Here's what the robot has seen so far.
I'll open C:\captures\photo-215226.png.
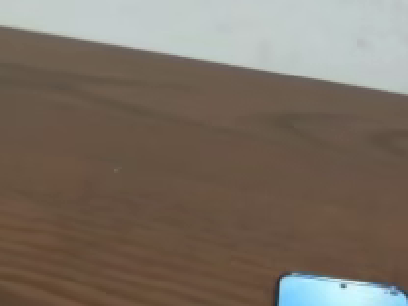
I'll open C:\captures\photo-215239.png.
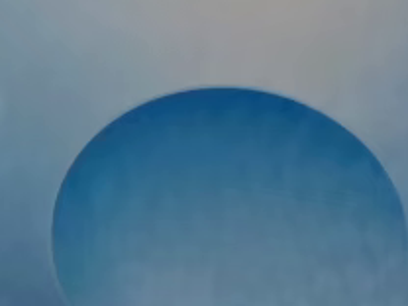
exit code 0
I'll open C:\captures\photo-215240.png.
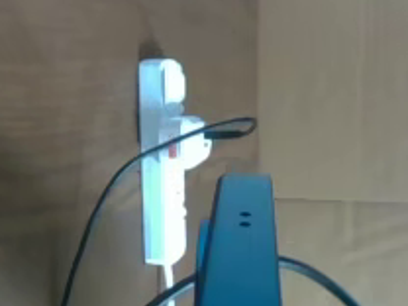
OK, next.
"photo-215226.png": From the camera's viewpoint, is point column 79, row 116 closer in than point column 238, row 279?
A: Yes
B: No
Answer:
B: No
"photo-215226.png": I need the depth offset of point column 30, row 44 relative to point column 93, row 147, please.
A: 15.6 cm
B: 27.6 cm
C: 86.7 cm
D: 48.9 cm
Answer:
A: 15.6 cm
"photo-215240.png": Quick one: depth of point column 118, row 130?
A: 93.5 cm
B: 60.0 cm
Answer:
B: 60.0 cm
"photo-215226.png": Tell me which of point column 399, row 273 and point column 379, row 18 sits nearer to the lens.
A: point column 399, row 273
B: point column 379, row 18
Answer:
A: point column 399, row 273
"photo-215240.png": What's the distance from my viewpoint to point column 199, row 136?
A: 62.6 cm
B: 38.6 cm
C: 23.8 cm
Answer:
A: 62.6 cm
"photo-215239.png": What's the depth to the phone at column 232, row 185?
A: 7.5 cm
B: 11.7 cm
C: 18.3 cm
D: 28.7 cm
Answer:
A: 7.5 cm
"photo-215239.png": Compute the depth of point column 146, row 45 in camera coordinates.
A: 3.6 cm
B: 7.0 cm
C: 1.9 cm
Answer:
B: 7.0 cm
